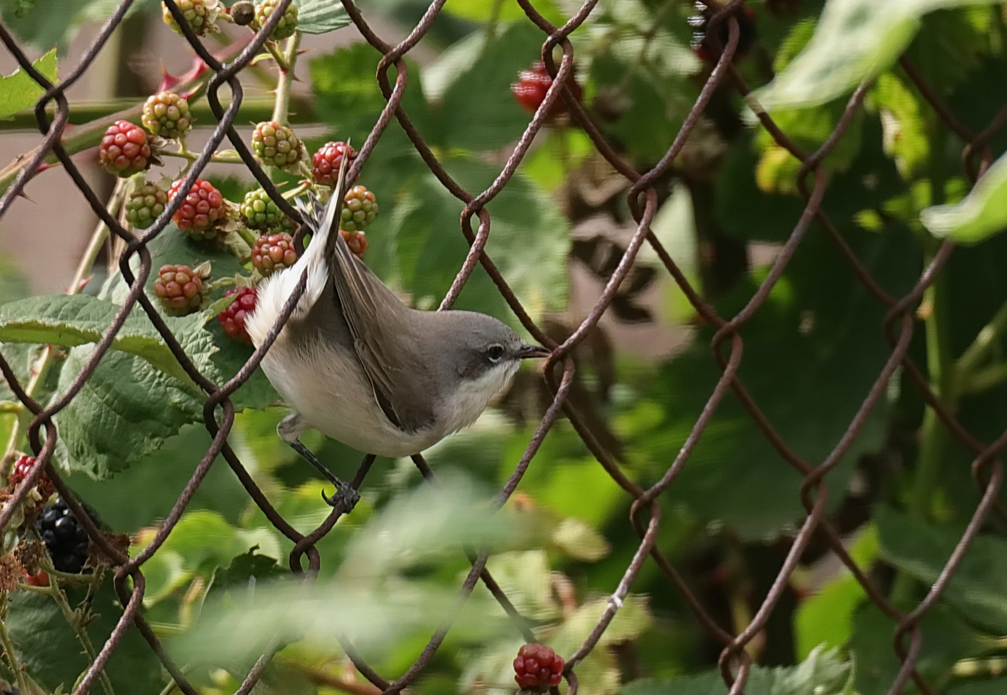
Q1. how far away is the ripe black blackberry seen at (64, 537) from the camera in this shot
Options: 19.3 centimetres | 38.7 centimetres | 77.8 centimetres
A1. 38.7 centimetres

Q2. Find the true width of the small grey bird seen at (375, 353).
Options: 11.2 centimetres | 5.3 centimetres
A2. 5.3 centimetres

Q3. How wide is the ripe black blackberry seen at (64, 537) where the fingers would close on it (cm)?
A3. 1.8 centimetres

